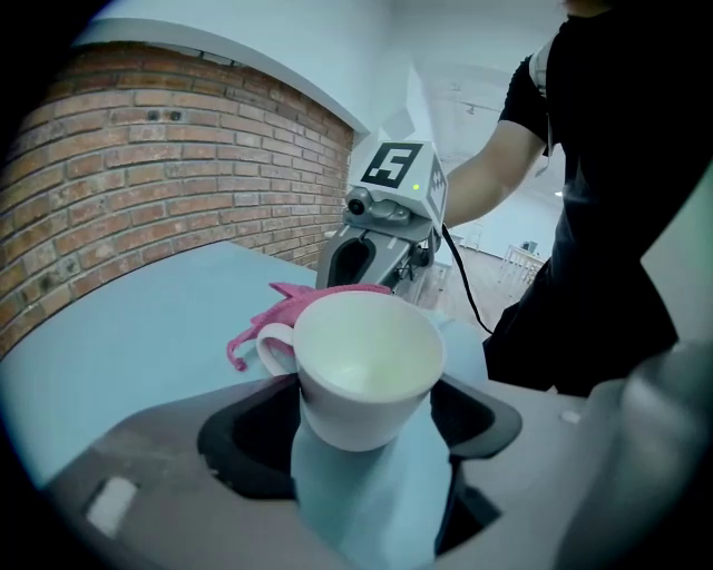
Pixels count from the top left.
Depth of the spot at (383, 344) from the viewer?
Approx. 0.11 m.
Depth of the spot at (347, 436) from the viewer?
Approx. 0.09 m.
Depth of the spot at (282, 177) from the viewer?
Approx. 0.63 m.
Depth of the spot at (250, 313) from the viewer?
Approx. 0.22 m.
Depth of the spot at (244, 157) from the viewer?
Approx. 0.45 m.
